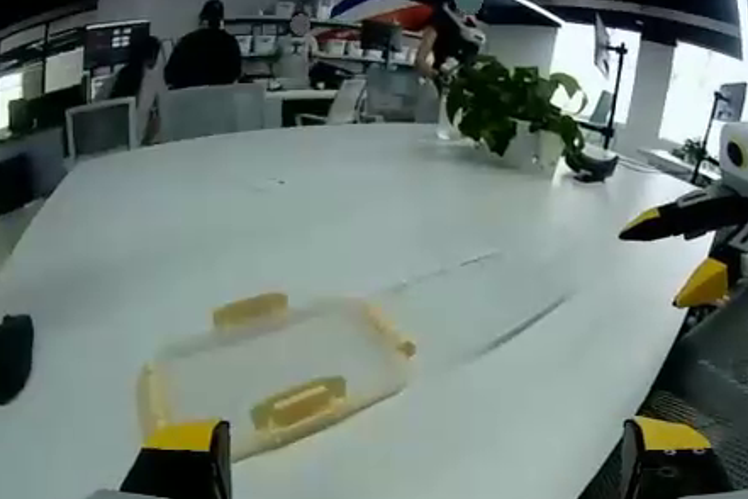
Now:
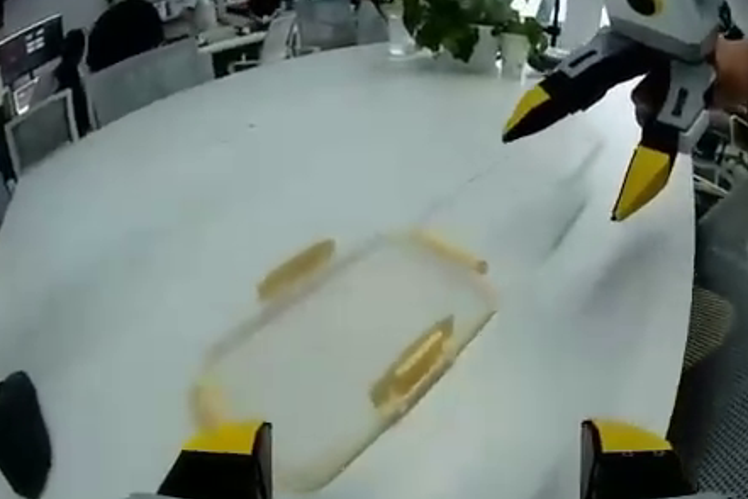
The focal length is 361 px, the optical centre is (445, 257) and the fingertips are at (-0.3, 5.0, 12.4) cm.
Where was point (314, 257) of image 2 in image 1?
[268, 304]
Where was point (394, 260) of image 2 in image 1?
[335, 325]
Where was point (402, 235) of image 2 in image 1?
[352, 305]
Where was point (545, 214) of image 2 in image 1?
[494, 318]
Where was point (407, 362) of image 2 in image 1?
[286, 400]
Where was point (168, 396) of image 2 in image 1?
[125, 368]
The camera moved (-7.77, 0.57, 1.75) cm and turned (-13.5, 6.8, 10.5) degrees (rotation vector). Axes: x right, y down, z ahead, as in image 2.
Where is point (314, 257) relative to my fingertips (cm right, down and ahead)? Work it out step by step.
Match in image 1: (268, 304)
Lens distortion: too large to triangulate
Estimated depth: about 21.1 cm
Right of the camera: about -8.0 cm
Down from the camera: about 0.0 cm
From the fingertips = (right, down, depth) - fingertips = (-8.0, 0.0, 21.1) - (-0.3, 5.0, 12.4) = (-7.7, -5.0, 8.7) cm
Is that point where the fingertips would close? no
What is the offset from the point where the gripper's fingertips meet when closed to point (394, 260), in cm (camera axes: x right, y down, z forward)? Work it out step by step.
Match in image 1: (335, 325)
Lens distortion: small
With the camera's turn undone = (335, 325) rotated by (13.5, -6.8, -10.5) degrees = (296, 264)
Disparity in x = 296 - 394 = -98 px
Pixels from centre = 296 - 445 = -149 px
Depth = (focal length * move right - pixels from centre * move ahead) / disparity = (361 * (-7.77) - (-149) * 1.75) / (-98) = (-2804.97 - (-260.75)) / (-98) = -2544.22 / (-98) = 26.0 cm
Right of the camera = (x - centre x) * depth / focal length = (394 - 445) * 26.0 / 361 = -3.7 cm
Down from the camera = (y - centre y) * depth / focal length = (260 - 257) * 26.0 / 361 = 0.2 cm
From the fingertips = (right, down, depth) - fingertips = (-3.7, 0.2, 26.0) - (-0.3, 5.0, 12.4) = (-3.4, -4.8, 13.6) cm
Is that point where the fingertips would close? no
